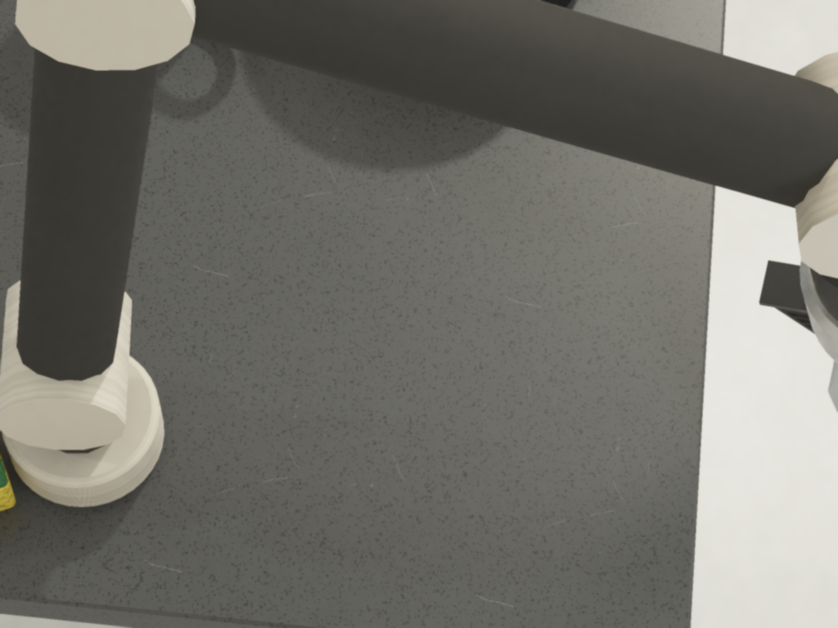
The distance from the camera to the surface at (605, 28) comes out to 0.9 meters.
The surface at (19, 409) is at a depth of 1.1 meters.
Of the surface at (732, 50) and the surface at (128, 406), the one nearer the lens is the surface at (128, 406).
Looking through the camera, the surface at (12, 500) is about 1.2 meters away.
